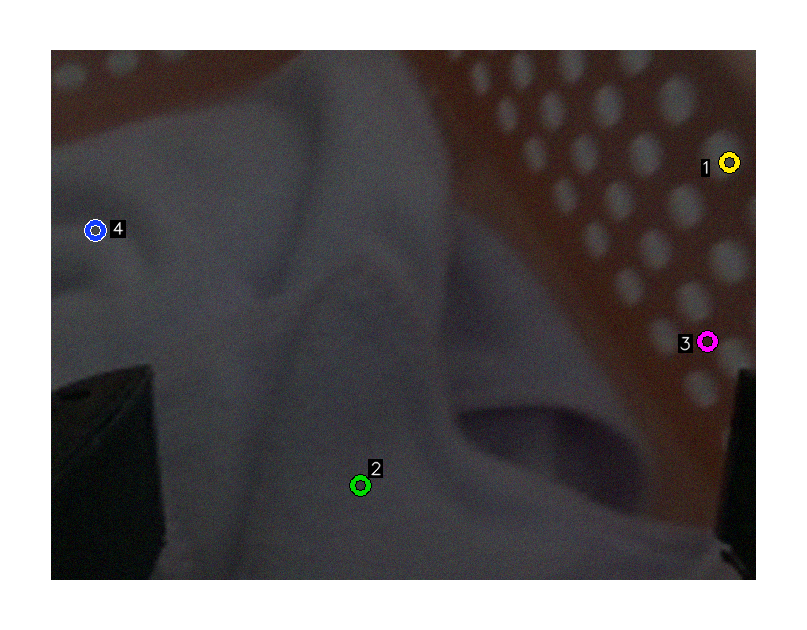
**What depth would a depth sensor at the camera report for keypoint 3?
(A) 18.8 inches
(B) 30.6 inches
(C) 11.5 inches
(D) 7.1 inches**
D

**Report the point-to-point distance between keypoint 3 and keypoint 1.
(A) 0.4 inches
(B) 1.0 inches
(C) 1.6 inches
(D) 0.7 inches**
C

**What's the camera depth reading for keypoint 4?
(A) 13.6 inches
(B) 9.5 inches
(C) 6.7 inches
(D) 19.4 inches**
C

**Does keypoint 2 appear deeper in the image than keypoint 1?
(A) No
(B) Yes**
A

